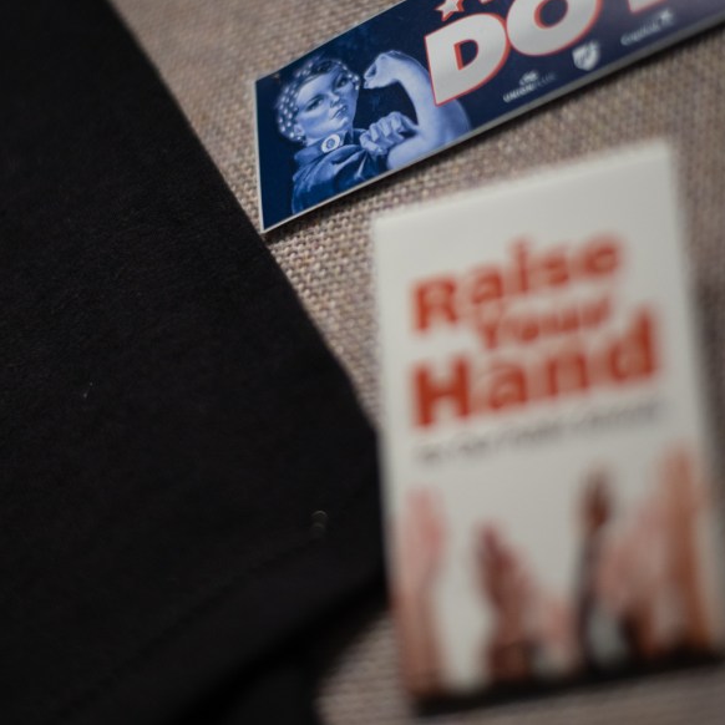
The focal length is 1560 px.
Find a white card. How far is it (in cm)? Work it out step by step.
Location: (548, 434)
Endpoints: (541, 173), (552, 683)
Span in the image = sqrt((552 - 541)**2 + (683 - 173)**2) = 510 px
True span ~ 6.1 cm
Depth = focal length * true span / span in the image = 1560 * 6.1 / 510 = 18.7 cm
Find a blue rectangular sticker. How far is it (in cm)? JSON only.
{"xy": [507, 34], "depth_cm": 22.1}
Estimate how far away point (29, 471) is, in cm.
21.5
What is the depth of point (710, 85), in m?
0.209
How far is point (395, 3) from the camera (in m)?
0.236
